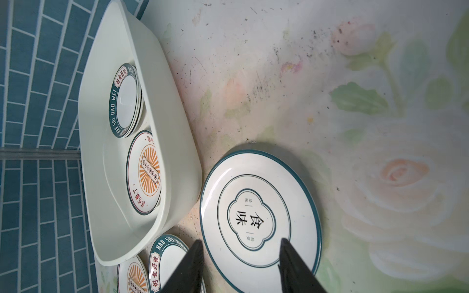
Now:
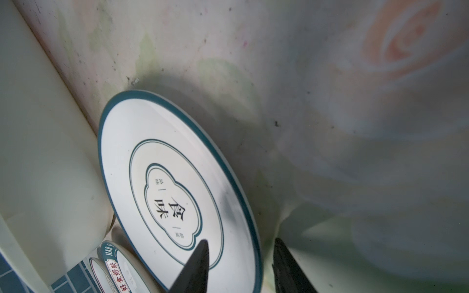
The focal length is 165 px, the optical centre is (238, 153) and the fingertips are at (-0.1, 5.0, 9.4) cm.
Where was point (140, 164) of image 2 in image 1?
[235, 186]
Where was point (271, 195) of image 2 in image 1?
[327, 224]
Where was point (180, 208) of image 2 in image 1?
[260, 220]
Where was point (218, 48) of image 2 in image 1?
[314, 148]
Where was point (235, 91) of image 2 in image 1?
[318, 168]
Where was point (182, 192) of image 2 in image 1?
[266, 210]
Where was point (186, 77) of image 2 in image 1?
[290, 153]
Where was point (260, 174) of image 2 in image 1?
[323, 211]
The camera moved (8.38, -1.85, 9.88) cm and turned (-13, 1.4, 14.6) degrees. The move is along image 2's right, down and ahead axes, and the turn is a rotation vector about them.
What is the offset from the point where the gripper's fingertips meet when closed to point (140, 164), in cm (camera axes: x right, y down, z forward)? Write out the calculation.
Match in image 1: (235, 186)
Lens distortion: small
Corrected for the turn = (235, 186) rotated by (13, -1.4, -14.6) degrees = (235, 149)
Shift in x = 235 − 140 = 95 px
Pixels from centre = 235 − 238 = -3 px
Depth = (focal length × move right − pixels from centre × move ahead) / shift = (165 × 8.38 − (-3) × 9.88) / 95 = (1382.7 − (-29.64)) / 95 = 1412.34 / 95 = 14.9 cm
Right of the camera = (x − centre x) × depth / focal length = (140 − 238) × 14.9 / 165 = -8.8 cm
Down from the camera = (y − centre y) × depth / focal length = (164 − 153) × 14.9 / 165 = 1.0 cm
From the fingertips = (right, down, depth) − fingertips = (-8.8, 1.0, 14.9) − (-0.1, 5.0, 9.4) = (-8.7, -4.0, 5.5) cm
Would the fingertips close on that exact spot? no
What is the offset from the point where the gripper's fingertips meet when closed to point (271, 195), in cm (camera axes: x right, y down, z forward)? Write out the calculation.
Match in image 1: (327, 224)
Lens distortion: small
Corrected for the turn = (327, 224) rotated by (13, -1.4, -14.6) degrees = (327, 161)
Shift in x = 327 − 271 = 56 px
Pixels from centre = 327 − 238 = 89 px
Depth = (focal length × move right − pixels from centre × move ahead) / shift = (165 × 8.38 − 89 × 9.88) / 56 = (1382.7 − 879.32) / 56 = 503.38 / 56 = 9.0 cm
Right of the camera = (x − centre x) × depth / focal length = (271 − 238) × 9.0 / 165 = 1.8 cm
Down from the camera = (y − centre y) × depth / focal length = (195 − 153) × 9.0 / 165 = 2.3 cm
From the fingertips = (right, down, depth) − fingertips = (1.8, 2.3, 9.0) − (-0.1, 5.0, 9.4) = (1.9, -2.7, -0.4) cm
Would the fingertips close on that exact spot? no
